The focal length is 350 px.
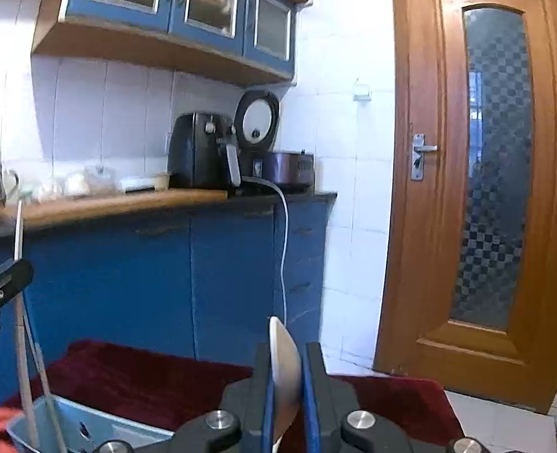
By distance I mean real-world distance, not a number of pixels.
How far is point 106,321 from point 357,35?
1443mm

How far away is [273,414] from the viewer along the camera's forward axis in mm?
82

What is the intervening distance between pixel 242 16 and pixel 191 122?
504mm

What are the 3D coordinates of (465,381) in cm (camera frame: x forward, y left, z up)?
(120.1, -78.7, -62.7)

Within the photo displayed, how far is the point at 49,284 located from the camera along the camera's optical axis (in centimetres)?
59.7

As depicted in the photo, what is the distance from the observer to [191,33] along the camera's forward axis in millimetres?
1036

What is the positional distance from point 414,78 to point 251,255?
0.931m

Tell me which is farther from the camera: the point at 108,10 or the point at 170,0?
the point at 170,0

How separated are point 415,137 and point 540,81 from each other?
574mm

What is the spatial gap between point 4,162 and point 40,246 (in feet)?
1.787

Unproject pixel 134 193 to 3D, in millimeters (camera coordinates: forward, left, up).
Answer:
(987, 431, 105)

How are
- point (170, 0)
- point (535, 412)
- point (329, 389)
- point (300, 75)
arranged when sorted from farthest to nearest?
point (300, 75) → point (535, 412) → point (170, 0) → point (329, 389)

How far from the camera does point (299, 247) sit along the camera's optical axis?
1.373m

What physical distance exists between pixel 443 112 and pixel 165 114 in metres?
1.102

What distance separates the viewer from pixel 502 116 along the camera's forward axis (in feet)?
3.460

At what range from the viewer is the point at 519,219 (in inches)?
41.92

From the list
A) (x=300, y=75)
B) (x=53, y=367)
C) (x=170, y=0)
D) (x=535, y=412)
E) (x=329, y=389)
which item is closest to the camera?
(x=329, y=389)

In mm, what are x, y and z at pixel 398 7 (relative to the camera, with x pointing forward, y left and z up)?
(1204, -491, 944)

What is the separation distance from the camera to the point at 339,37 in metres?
1.402

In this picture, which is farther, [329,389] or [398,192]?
[398,192]

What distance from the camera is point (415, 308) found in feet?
4.346

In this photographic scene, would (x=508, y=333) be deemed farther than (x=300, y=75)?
No

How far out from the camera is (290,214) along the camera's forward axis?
128.6cm
